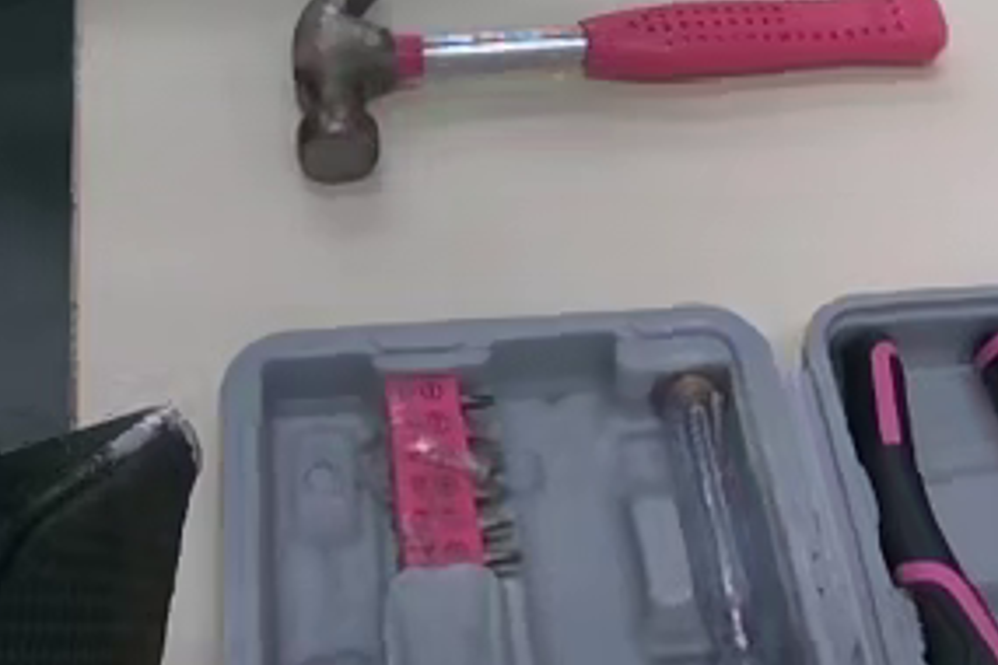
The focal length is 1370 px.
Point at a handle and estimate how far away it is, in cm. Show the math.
Position in the image: (898, 29)
Edges: (591, 45), (944, 24)
Size in the image = √((944 − 591)² + (45 − 24)²) = 354 px
Actual size ≈ 9.9 cm
Distance from the camera = focal length × actual size / size in the image = 1370 × 9.9 / 354 = 38.3 cm
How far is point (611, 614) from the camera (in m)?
0.280
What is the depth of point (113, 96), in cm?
35.6
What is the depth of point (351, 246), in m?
0.334
